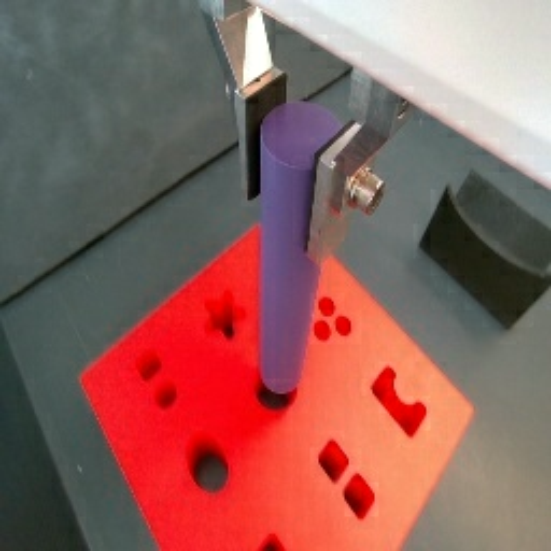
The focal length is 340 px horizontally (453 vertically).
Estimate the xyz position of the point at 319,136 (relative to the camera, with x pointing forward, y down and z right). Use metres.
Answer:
(0.133, -0.042, 0.020)

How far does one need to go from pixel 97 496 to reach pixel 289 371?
0.183m

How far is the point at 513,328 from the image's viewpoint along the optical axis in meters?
0.366

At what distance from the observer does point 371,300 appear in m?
0.313

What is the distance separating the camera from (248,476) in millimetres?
242

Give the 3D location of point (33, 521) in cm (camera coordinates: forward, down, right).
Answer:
(22.8, 12.5, -16.1)

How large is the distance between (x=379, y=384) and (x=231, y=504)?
147 mm

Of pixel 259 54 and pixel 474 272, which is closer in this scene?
pixel 259 54

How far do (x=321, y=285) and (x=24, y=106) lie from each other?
328 millimetres

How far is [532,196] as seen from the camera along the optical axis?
46.2 cm

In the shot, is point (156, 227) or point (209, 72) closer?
point (156, 227)

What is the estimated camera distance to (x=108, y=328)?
1.124 ft

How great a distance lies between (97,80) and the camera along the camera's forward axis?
0.372 m

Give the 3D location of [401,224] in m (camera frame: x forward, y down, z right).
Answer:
(0.426, -0.050, 0.168)

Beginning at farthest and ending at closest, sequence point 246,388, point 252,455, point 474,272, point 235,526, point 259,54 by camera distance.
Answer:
point 474,272 > point 246,388 > point 252,455 > point 235,526 > point 259,54

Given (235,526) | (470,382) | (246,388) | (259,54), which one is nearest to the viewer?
(259,54)

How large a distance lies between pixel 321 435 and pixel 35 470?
223 millimetres

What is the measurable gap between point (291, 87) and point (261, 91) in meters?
0.407

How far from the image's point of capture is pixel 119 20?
37.9 cm

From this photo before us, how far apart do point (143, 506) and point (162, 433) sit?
0.125ft

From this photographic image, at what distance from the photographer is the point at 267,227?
153 millimetres

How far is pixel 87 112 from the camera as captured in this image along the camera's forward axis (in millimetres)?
369

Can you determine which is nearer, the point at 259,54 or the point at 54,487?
the point at 259,54
